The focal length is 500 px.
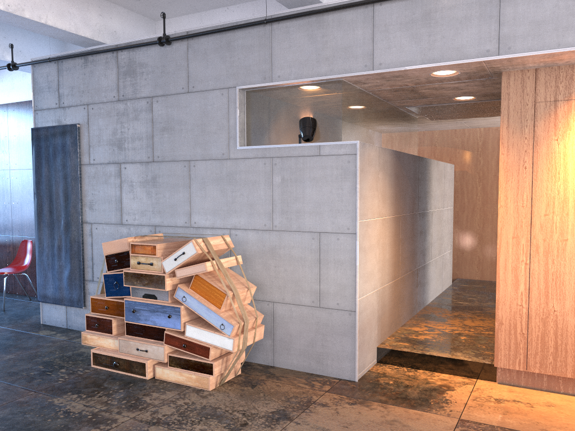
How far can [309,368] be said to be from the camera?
184 inches

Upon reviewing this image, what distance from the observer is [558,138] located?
405 centimetres

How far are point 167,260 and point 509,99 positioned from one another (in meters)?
3.24

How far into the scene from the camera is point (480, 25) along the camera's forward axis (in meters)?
3.81

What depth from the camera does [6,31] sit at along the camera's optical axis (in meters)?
6.67

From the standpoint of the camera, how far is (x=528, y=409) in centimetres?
389

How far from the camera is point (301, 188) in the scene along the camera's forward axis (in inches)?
181

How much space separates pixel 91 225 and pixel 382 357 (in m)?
3.69

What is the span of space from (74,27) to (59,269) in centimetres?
285

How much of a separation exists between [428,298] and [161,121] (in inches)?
162

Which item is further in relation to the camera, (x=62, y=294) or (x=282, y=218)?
(x=62, y=294)

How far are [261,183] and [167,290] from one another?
4.35 ft

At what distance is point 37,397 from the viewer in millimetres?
4128

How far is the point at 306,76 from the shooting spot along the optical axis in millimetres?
4503

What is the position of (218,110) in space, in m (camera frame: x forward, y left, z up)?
(4.97, 0.90, 1.16)

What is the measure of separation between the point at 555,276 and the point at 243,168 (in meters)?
2.96

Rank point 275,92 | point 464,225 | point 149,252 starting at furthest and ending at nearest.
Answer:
point 464,225, point 275,92, point 149,252

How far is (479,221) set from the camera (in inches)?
339

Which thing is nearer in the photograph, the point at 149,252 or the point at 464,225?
the point at 149,252

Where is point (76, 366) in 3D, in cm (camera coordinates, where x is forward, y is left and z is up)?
(487, 227, -137)

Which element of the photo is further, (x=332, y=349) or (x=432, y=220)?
(x=432, y=220)

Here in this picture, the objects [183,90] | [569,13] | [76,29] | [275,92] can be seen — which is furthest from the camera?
[76,29]

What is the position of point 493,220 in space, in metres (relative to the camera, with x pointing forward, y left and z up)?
(8.50, -3.17, 0.10)
